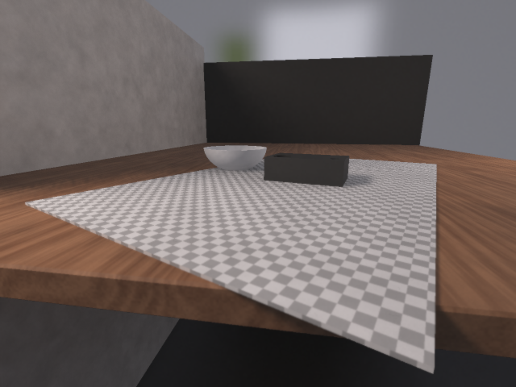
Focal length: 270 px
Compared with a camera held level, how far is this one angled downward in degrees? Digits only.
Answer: 14
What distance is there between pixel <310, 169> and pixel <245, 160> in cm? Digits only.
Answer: 15.2
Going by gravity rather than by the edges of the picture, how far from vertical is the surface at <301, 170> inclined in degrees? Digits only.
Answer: 0
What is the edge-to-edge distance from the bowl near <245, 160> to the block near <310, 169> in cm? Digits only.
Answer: 4.1
